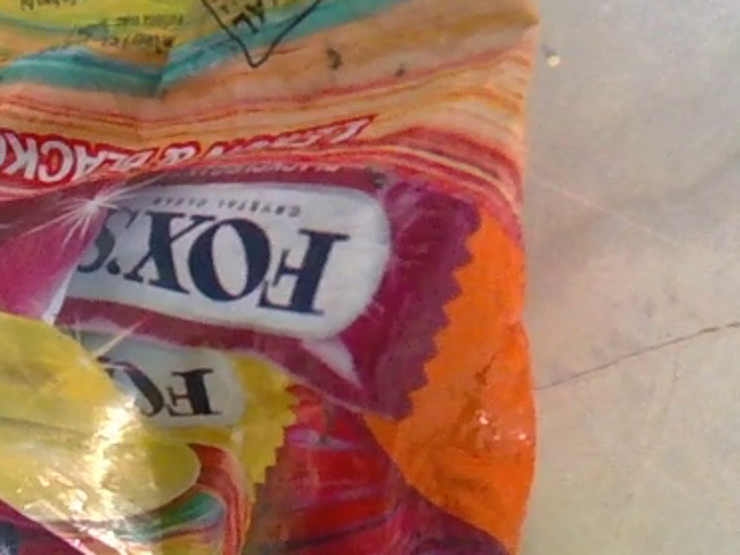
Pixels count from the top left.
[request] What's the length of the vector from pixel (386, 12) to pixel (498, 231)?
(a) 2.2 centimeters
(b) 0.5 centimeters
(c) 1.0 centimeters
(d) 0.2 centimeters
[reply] (a)
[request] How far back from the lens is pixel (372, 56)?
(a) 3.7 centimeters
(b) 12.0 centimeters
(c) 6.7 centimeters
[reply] (c)
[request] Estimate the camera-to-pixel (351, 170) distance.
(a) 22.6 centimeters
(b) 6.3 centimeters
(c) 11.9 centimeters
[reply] (b)
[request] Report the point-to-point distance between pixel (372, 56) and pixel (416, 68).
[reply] 0.4 centimeters.
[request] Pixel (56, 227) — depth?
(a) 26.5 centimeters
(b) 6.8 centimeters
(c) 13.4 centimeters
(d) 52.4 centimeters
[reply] (b)
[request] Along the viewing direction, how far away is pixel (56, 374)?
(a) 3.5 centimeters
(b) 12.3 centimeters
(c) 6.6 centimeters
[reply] (c)
